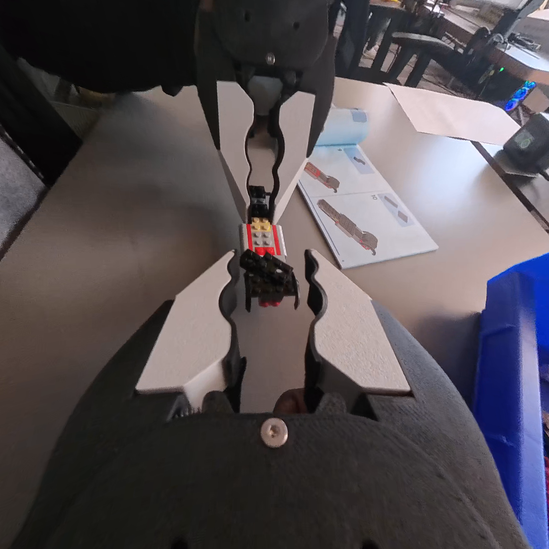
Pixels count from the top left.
Estimate how far from the lens pixel (x=319, y=435) is. [inches] approx. 2 in
Could you figure out which of pixel (x=338, y=188) and pixel (x=338, y=330) is farther away? pixel (x=338, y=188)
Of pixel (x=548, y=362) and pixel (x=22, y=59), which sits deeper in the scene? pixel (x=22, y=59)
Distance of pixel (x=30, y=382) from camera < 3.9 in? no
Please tell me the depth of pixel (x=356, y=335) as seen from the camera. [inches] approx. 3 in
